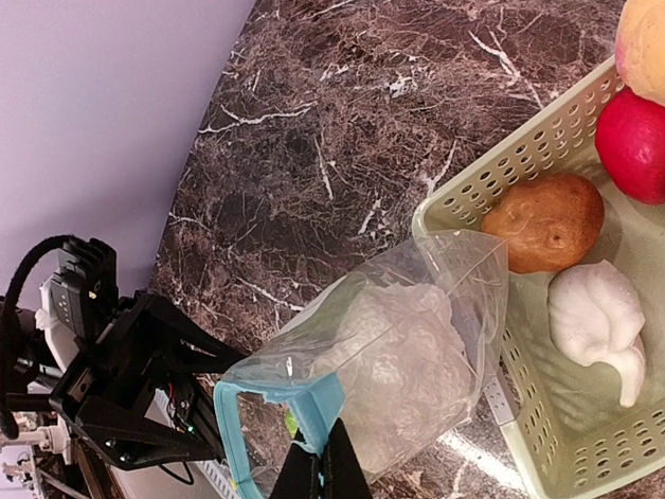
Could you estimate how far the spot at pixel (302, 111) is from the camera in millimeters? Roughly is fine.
434 mm.
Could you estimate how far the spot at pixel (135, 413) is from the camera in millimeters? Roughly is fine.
173 mm.
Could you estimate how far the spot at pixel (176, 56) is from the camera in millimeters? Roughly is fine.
562 mm.
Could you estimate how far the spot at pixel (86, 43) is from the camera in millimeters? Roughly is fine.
442 mm.
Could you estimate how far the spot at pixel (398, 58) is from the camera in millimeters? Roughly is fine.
353 mm.
